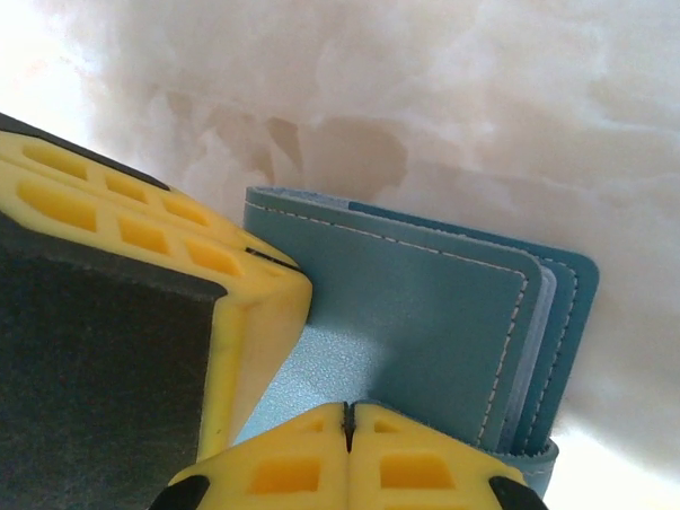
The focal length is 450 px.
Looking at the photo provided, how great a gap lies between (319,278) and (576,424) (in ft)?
0.222

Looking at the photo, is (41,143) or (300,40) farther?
(300,40)

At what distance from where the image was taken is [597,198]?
89 millimetres

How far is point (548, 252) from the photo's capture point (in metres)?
0.092

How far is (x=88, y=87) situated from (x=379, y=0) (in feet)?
0.333

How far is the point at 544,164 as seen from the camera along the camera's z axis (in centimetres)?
9.2

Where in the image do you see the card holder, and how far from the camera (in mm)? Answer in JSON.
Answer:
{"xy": [427, 323], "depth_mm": 88}

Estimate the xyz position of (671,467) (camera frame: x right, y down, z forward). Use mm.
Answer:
(71, 46, 92)

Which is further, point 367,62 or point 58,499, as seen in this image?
point 367,62

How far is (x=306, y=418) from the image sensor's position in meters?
0.082

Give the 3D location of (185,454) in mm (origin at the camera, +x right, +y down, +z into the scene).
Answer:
(-25, 32, 71)

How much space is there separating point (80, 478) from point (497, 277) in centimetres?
7.4

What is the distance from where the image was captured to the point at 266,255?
0.095 metres

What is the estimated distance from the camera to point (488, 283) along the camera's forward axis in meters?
0.082

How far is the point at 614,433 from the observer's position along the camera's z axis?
0.096 m

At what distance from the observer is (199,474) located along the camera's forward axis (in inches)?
2.51

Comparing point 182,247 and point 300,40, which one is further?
point 300,40

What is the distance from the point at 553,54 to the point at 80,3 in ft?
0.460
